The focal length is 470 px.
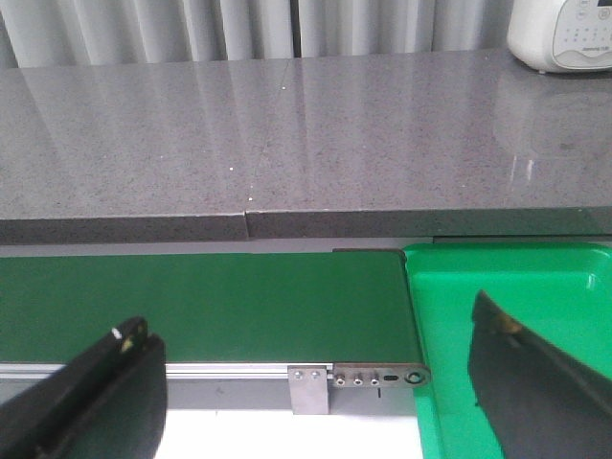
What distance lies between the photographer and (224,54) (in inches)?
44.27

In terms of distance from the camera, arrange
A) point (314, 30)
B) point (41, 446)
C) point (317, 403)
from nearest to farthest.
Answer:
point (41, 446), point (317, 403), point (314, 30)

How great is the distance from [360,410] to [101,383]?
394 mm

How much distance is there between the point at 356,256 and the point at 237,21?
0.762 metres

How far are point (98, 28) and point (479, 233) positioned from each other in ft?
3.177

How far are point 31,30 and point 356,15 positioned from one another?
0.740 meters

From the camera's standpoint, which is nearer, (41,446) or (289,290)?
(41,446)

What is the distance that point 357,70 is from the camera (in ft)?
3.167

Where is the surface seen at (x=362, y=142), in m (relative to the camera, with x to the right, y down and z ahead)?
(0.083, -0.128, 0.689)

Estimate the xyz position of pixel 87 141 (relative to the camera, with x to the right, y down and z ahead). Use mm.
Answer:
(-343, -139, 742)

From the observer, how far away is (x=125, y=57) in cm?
112.7

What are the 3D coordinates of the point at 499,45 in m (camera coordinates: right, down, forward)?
(0.421, -0.401, 1.029)

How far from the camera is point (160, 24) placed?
106.0 centimetres

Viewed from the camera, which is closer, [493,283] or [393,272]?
[393,272]

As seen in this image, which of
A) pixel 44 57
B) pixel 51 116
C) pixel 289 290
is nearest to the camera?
pixel 289 290

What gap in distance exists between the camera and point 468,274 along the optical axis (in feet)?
1.893

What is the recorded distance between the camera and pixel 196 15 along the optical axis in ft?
3.431

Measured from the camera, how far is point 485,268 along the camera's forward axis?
576 mm

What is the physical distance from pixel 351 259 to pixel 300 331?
11.0 centimetres

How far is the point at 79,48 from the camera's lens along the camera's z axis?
1113 mm

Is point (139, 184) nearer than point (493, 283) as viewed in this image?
No

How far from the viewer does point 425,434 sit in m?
0.396

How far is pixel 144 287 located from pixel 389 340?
0.254 meters
